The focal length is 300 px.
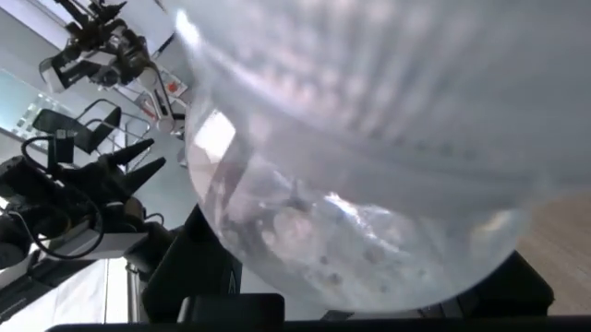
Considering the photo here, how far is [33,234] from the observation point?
1.749ft

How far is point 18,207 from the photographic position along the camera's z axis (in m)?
0.52

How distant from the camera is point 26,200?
1.694 feet

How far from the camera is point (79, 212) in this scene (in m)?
0.56

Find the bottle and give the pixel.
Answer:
(370, 138)

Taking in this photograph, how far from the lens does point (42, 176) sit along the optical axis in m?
0.52

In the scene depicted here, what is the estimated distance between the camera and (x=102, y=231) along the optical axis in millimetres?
578

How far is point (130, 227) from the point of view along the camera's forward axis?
0.62 metres

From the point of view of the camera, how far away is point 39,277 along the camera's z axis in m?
0.61
